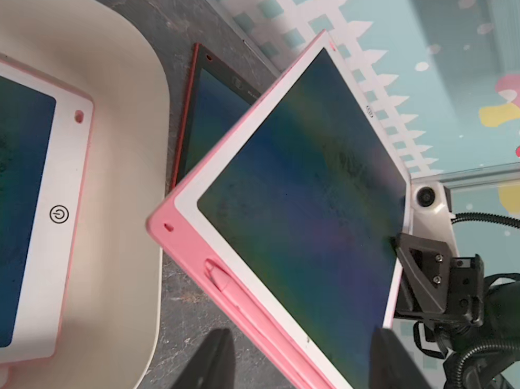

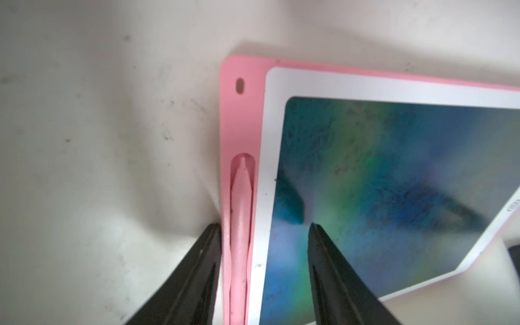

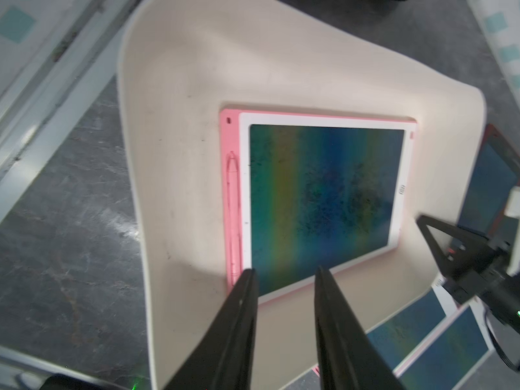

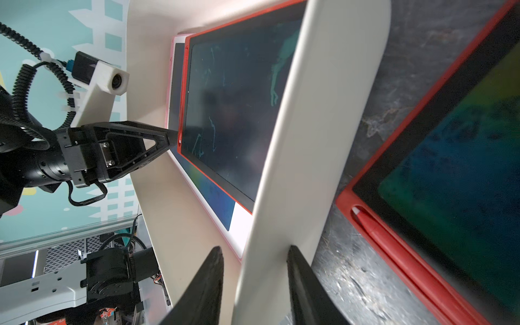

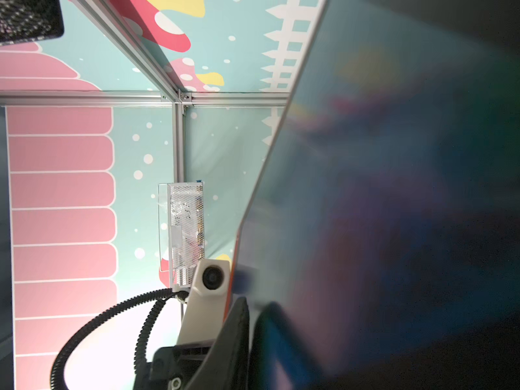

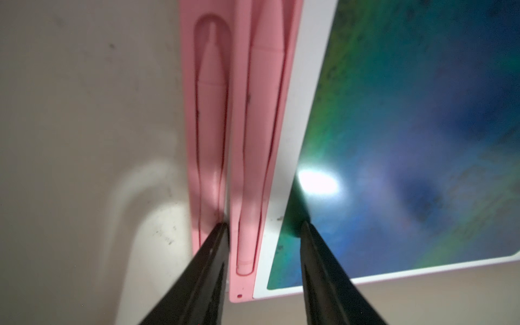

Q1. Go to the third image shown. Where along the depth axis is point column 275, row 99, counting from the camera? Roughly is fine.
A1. approx. 207 mm

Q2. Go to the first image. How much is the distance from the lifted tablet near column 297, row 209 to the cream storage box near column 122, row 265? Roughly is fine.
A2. approx. 152 mm

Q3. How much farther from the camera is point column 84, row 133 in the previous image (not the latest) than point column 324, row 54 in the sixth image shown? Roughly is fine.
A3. 640 mm

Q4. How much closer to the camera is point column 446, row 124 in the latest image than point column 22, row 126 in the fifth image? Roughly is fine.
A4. 618 mm

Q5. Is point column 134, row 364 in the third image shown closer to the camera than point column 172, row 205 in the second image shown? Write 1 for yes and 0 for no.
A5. 0

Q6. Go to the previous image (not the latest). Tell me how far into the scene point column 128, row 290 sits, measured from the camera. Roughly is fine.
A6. approx. 721 mm

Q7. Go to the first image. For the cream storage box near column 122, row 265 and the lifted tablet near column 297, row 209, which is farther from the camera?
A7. the cream storage box

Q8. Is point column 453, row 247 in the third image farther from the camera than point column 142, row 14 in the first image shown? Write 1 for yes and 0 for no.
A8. 0

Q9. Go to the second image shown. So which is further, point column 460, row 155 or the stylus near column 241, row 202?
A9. point column 460, row 155

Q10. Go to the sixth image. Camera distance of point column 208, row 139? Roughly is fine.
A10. approx. 71 mm

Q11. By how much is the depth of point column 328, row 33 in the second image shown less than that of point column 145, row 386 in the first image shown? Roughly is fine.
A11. 260 mm

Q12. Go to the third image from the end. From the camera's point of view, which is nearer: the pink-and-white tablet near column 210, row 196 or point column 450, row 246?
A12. point column 450, row 246

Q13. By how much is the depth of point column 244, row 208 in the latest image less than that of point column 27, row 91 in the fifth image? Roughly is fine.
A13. 578 mm

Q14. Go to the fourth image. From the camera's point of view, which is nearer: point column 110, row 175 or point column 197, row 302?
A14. point column 197, row 302

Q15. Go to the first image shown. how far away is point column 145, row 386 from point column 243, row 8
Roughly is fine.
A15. approx. 447 mm

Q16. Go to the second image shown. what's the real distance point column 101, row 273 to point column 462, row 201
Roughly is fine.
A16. approx. 235 mm

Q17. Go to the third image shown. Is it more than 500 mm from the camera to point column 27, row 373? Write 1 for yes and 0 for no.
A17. 0

